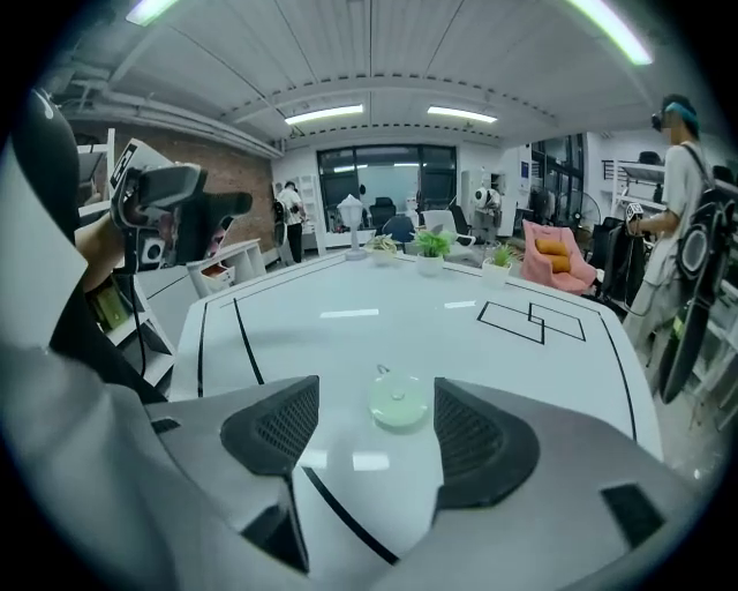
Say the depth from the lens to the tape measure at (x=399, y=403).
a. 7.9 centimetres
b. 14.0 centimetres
b. 14.0 centimetres
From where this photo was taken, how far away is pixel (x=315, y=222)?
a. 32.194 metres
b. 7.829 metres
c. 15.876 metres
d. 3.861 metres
d. 3.861 metres
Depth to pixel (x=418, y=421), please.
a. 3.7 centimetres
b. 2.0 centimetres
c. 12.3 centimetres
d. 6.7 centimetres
c. 12.3 centimetres
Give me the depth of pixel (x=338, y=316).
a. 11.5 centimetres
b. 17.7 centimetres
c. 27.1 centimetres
c. 27.1 centimetres
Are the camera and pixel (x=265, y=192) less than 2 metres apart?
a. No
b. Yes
a. No
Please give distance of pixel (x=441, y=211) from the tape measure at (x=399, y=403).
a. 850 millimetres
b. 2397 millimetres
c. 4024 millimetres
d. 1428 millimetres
b. 2397 millimetres
